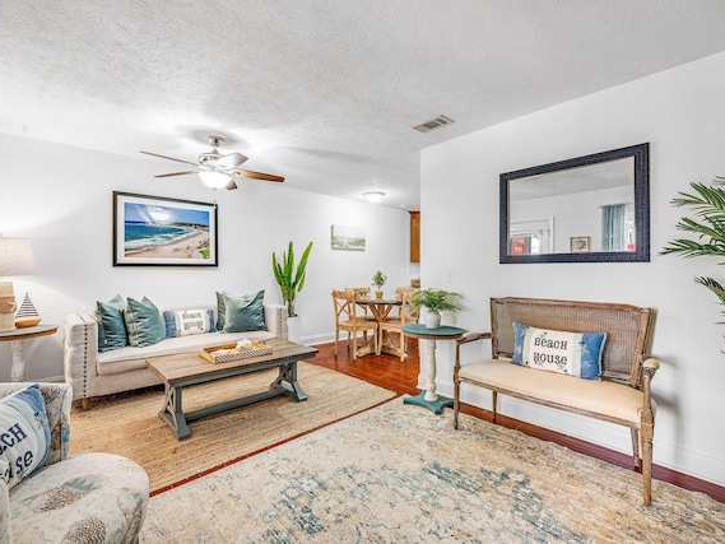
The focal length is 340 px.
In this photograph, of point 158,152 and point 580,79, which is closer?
point 580,79

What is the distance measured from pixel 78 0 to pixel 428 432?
320 centimetres

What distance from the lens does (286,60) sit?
2.05 metres

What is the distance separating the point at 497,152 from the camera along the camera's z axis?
3.01 m

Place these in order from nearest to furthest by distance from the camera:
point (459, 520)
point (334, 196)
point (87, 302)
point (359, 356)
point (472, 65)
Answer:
1. point (459, 520)
2. point (472, 65)
3. point (87, 302)
4. point (359, 356)
5. point (334, 196)

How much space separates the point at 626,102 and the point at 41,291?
205 inches

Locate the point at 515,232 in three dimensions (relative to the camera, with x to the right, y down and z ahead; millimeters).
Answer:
(1251, -326, 2867)

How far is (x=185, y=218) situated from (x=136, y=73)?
222 cm

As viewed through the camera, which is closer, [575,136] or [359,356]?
[575,136]

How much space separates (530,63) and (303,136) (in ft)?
6.34

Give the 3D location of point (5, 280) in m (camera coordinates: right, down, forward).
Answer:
(-3.38, 0.08, 3.09)

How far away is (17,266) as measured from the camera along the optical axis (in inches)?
110

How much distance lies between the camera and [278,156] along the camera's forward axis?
375 centimetres

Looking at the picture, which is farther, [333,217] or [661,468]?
[333,217]

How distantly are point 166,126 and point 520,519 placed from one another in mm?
3715

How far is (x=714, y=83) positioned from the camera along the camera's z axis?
208 cm

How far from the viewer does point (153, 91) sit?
7.67ft

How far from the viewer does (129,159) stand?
374 centimetres

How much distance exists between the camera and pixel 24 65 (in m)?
2.03

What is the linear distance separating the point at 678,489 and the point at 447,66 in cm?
276

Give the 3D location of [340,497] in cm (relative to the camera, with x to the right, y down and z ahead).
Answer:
(-12, 119, 180)

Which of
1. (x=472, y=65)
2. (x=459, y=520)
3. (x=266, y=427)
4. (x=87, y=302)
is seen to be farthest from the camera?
(x=87, y=302)

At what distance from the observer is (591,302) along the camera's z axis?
247cm
